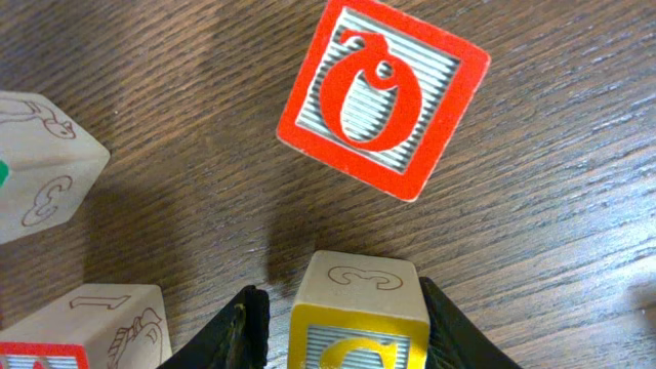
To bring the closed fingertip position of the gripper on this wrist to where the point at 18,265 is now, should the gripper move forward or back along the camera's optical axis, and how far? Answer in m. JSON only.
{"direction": "forward", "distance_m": 0.021}

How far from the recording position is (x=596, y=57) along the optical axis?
0.08 m

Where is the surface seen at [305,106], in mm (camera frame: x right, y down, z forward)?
(-4, -15, 63)

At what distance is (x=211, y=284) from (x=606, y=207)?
4.58 inches

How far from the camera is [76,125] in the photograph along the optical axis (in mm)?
101

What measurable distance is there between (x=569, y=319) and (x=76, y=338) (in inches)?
5.24

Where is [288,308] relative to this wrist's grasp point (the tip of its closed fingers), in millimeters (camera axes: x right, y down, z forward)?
(-12, 5, 10)

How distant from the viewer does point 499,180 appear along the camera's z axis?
3.53 inches

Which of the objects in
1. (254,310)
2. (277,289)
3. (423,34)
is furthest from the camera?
(277,289)

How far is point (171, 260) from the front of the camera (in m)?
0.11

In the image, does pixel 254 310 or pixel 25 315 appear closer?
pixel 254 310

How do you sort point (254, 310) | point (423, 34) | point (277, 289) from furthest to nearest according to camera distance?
point (277, 289), point (254, 310), point (423, 34)

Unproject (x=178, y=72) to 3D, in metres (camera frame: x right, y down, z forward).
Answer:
(-0.043, -0.033, 0.096)

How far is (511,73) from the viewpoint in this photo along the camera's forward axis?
0.09 meters

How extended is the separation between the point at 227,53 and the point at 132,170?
47 millimetres

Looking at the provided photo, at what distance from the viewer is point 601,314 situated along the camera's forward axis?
0.304ft

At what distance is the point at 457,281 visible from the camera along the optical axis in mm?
97

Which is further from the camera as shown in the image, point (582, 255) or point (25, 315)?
point (25, 315)

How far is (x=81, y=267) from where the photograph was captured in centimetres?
11.3

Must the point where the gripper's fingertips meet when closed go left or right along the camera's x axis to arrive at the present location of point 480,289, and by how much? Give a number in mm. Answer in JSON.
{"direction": "right", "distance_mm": 45}

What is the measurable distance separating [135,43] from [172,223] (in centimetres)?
5.5

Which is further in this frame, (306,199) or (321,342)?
(306,199)

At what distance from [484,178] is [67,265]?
13.8 centimetres

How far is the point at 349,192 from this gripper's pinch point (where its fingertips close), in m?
0.03

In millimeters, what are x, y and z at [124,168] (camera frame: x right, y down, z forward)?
(-64, -5, 104)

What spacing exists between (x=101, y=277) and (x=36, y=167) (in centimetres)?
4.9

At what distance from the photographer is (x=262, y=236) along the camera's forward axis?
10.2 centimetres
